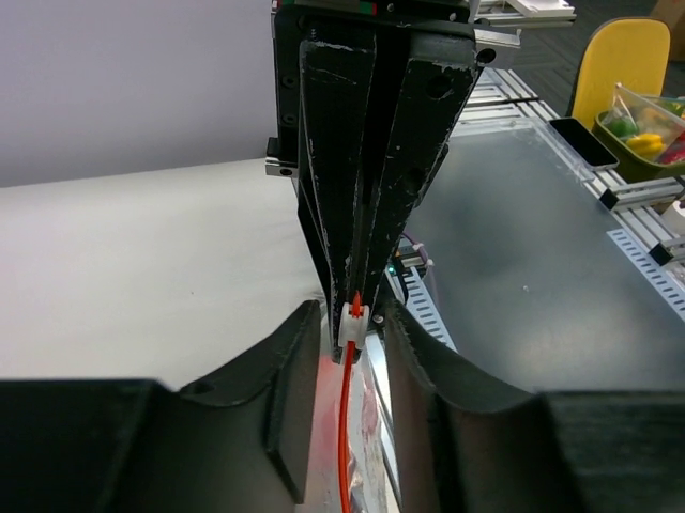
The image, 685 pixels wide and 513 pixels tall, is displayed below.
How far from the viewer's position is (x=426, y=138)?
13.8cm

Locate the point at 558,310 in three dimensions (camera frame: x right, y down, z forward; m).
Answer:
(0.289, 0.073, 0.571)

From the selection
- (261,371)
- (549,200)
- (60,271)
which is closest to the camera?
(261,371)

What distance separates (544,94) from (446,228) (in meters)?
2.369

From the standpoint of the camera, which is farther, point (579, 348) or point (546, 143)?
point (546, 143)

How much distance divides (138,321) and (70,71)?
350 mm

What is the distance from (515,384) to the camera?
1.634ft

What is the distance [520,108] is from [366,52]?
90.1 cm

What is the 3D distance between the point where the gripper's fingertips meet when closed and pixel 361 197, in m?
0.041

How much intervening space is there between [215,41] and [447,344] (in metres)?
0.517

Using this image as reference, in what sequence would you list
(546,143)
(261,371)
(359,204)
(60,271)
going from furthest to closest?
(546,143) → (60,271) → (359,204) → (261,371)

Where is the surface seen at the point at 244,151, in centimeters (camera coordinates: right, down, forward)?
(-18.0, -18.5, 72.8)

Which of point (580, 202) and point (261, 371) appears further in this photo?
point (580, 202)

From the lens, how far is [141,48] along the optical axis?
555 millimetres

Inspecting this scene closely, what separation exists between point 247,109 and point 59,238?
333 millimetres

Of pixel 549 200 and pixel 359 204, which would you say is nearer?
pixel 359 204

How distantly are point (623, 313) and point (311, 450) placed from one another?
1.519 feet

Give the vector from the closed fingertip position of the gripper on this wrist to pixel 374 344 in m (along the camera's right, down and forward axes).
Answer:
(0.031, 0.089, 0.366)

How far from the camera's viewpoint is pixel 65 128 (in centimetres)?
60.6

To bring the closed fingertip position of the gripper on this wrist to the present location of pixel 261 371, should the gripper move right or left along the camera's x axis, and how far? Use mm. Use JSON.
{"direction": "left", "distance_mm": 18}

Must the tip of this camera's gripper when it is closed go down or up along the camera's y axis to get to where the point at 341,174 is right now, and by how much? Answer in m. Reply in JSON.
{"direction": "up", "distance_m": 0.048}

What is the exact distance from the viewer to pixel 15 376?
1.458ft

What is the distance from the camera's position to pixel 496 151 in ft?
2.579

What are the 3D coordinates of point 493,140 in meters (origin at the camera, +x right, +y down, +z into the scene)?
(0.283, -0.227, 0.808)

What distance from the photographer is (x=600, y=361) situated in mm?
527

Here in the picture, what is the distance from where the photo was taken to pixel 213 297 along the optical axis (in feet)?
1.740

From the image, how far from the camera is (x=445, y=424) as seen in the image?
0.045m
